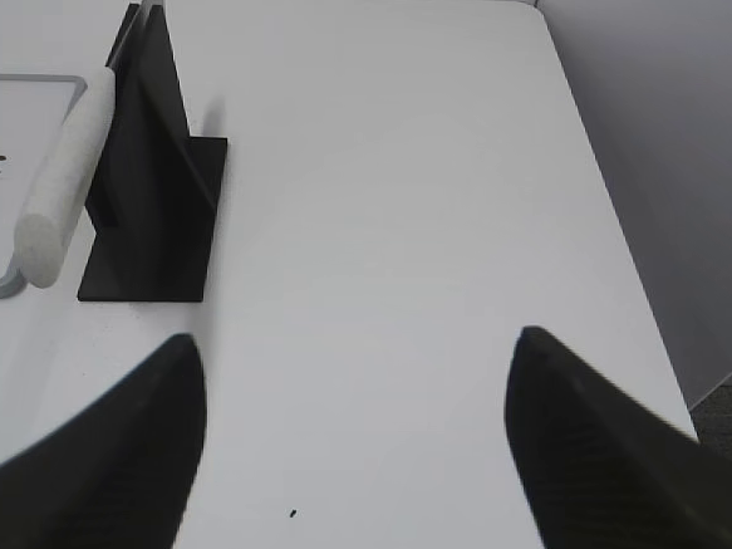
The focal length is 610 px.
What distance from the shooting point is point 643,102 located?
24.35 inches

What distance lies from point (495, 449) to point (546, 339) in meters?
0.269

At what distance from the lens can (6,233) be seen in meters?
0.420

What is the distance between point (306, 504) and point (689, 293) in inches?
19.45

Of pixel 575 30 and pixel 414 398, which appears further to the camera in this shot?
pixel 575 30

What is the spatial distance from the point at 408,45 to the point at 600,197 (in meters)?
0.242

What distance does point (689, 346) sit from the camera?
67.4 cm

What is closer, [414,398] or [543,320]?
[414,398]

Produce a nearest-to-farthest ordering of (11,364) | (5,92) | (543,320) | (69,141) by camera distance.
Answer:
(69,141)
(11,364)
(543,320)
(5,92)

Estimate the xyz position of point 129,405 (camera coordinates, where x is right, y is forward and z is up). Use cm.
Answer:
(-3.4, 9.1, -1.9)

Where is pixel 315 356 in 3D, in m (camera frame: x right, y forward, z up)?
(-0.032, 0.389, -0.051)

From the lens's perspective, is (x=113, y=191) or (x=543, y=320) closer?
(x=113, y=191)

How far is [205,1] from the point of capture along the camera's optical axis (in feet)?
2.018

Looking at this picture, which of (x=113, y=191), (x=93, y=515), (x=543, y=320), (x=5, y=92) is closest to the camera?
(x=93, y=515)

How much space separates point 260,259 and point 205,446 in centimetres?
13.4

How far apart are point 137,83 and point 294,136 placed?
17.5cm

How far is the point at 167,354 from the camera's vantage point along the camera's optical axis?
0.106 metres

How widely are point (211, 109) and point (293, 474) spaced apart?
0.317 metres

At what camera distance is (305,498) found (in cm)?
33.9

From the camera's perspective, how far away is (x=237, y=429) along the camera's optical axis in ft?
1.176

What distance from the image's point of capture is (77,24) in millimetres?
575

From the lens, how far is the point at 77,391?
0.364 meters

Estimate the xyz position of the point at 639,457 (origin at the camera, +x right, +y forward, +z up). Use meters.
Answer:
(0.034, 0.077, -0.023)
